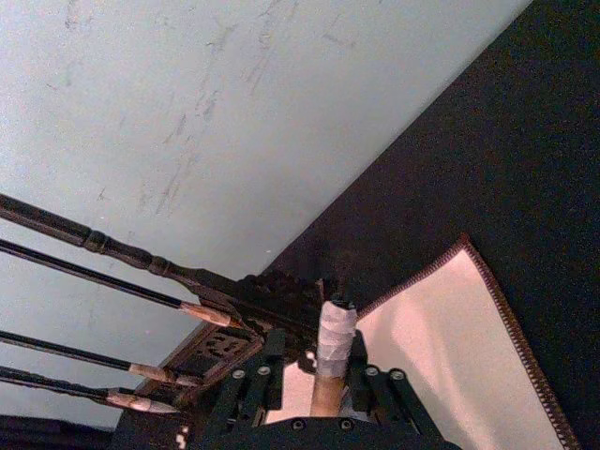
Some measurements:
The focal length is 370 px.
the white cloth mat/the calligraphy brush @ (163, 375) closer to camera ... The white cloth mat.
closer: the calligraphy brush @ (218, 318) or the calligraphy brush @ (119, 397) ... The calligraphy brush @ (218, 318).
